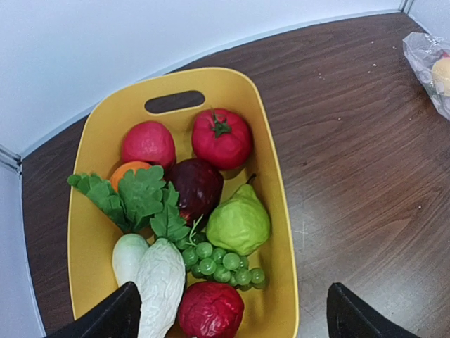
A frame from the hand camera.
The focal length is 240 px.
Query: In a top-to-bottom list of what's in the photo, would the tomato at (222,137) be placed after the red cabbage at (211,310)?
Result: No
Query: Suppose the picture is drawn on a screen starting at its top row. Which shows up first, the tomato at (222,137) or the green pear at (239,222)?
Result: The tomato
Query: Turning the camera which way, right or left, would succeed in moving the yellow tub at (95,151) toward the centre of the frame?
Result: Left
